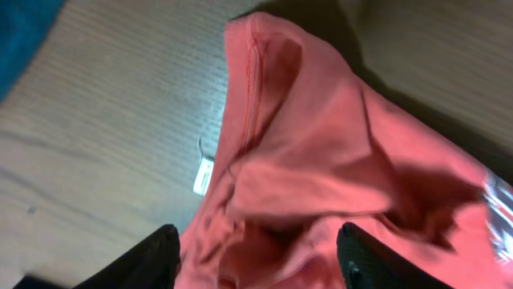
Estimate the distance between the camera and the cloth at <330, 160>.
139 mm
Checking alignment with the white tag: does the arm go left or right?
left
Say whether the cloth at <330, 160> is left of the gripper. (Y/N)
N
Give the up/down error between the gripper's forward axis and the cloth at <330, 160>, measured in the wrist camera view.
3 mm up
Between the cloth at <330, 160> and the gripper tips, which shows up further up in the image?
the cloth at <330, 160>
